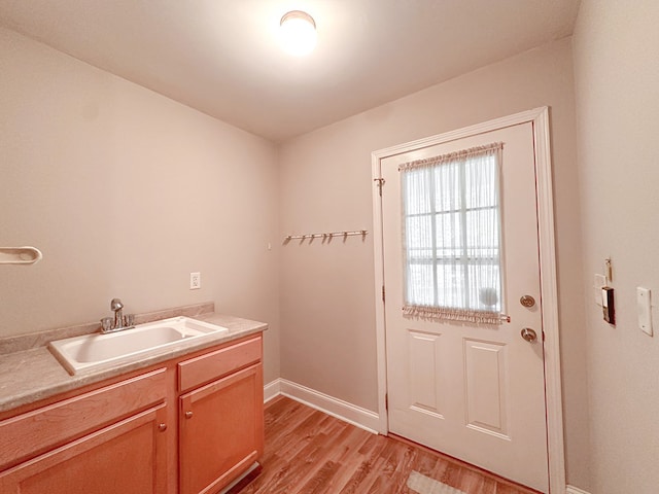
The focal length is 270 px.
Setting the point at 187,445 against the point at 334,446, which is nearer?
the point at 187,445

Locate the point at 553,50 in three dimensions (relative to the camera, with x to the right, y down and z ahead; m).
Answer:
(1.21, -1.06, 1.47)

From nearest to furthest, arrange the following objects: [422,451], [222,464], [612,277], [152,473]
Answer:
[612,277]
[152,473]
[222,464]
[422,451]

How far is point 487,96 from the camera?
5.45ft

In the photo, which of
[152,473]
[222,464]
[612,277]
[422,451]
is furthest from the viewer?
[422,451]

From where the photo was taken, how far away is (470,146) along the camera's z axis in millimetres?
1696

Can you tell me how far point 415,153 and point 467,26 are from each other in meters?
0.71

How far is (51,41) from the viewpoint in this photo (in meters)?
1.44

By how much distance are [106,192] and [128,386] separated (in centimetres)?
117

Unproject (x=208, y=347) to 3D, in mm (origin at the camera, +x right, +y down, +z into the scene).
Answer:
(-633, 525, 1419)

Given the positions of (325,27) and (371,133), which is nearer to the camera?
(325,27)

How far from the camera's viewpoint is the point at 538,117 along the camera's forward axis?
1.49 meters

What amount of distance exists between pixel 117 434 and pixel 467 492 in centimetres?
179

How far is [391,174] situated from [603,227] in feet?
4.00

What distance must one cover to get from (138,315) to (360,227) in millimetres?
1650

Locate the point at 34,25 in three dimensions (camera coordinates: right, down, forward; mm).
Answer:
(-1446, -1088, 1329)

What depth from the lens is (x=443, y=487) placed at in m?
1.55

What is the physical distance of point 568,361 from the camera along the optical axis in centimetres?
143

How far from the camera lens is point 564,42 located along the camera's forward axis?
1.44m

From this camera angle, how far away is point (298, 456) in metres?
1.82

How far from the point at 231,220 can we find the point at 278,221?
21.2 inches

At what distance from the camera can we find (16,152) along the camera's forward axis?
137cm

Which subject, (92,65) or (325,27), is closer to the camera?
(325,27)
